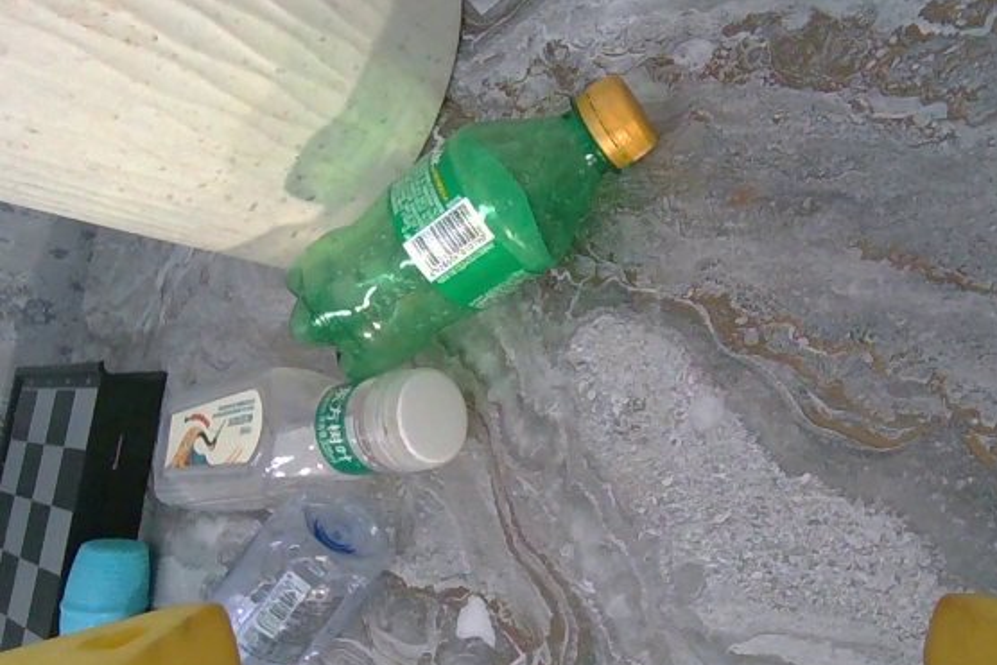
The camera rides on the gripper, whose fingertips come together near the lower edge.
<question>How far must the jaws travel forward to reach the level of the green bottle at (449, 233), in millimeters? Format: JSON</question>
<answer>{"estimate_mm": 176}</answer>
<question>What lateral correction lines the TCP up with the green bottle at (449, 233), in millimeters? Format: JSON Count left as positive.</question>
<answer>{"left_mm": 45}</answer>
